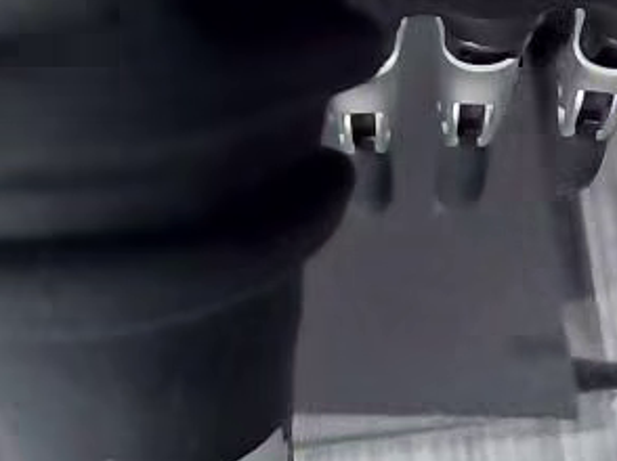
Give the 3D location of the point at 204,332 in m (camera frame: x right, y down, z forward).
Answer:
(-0.009, 0.009, 0.058)

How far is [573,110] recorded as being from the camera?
0.432 ft

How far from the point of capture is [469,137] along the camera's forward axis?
5.69 inches

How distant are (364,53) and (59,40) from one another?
0.084ft

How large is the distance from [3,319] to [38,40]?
0.022 m

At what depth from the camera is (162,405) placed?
0.059 metres

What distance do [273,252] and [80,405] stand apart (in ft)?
0.073

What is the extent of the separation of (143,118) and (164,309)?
0.051ft

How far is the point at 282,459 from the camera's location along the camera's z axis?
72mm

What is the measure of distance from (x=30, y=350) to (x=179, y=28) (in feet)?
0.095

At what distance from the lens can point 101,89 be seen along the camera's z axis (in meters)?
0.049

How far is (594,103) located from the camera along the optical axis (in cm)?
12.9

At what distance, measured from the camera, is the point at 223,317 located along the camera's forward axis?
0.059 metres

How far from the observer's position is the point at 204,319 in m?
0.058

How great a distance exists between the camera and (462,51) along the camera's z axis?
122mm

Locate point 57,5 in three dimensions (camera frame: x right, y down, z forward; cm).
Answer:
(-1.7, -1.5, 4.7)

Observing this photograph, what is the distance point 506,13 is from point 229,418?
0.182 ft

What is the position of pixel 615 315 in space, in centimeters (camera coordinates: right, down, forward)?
(35.3, 9.6, 69.0)
